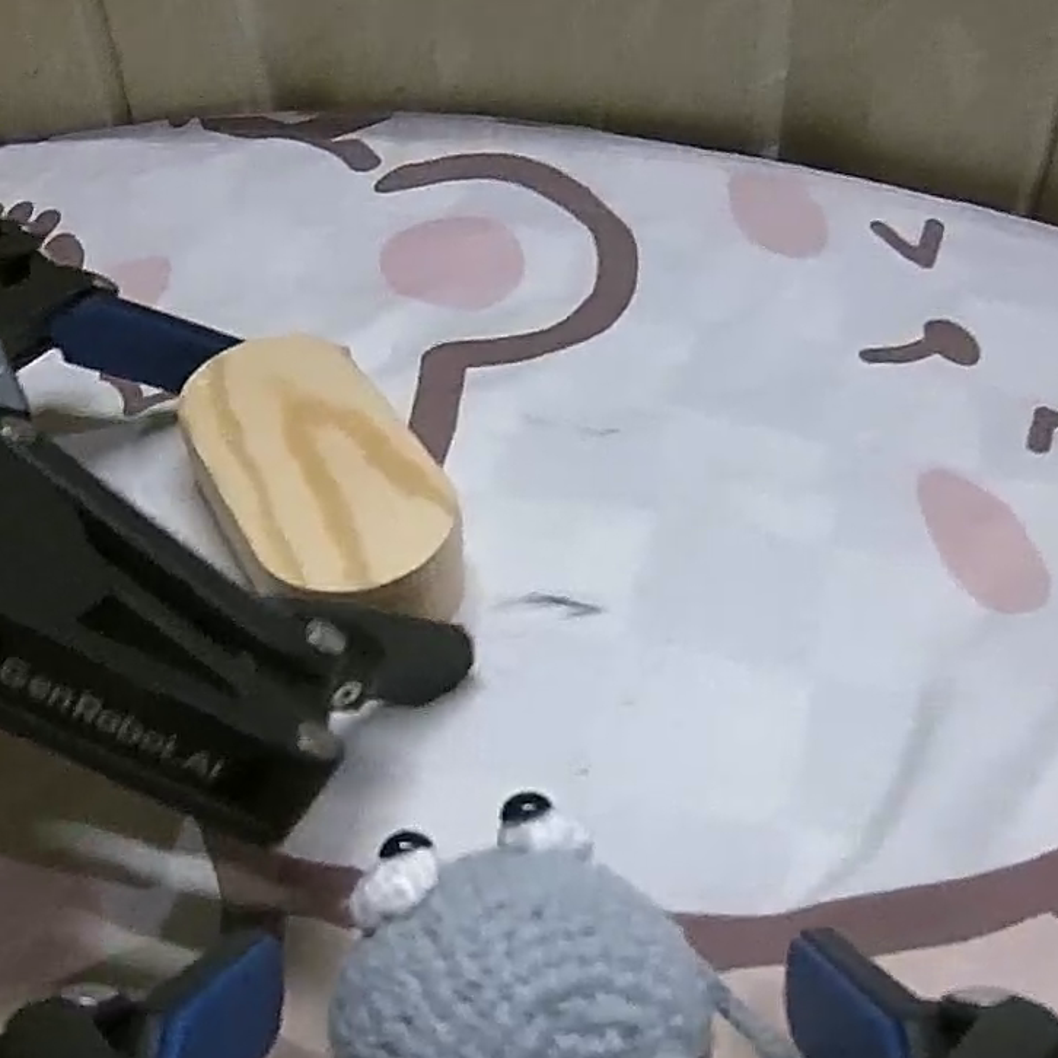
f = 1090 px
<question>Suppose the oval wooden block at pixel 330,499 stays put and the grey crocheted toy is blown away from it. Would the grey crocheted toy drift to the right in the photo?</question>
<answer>Yes.</answer>
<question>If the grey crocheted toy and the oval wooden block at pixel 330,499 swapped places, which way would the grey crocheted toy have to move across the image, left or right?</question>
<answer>Left.</answer>
